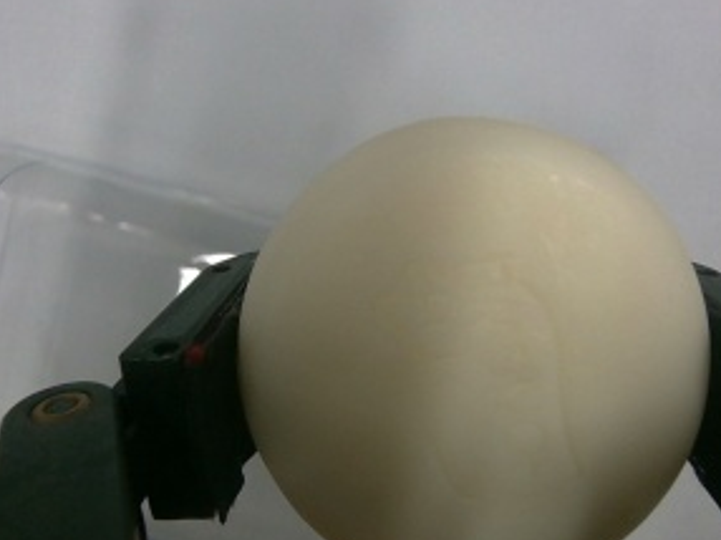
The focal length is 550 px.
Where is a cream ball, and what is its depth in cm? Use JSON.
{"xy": [475, 339], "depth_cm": 6.7}
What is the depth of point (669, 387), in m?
0.07
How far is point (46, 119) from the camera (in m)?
0.14
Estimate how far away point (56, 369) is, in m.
0.15
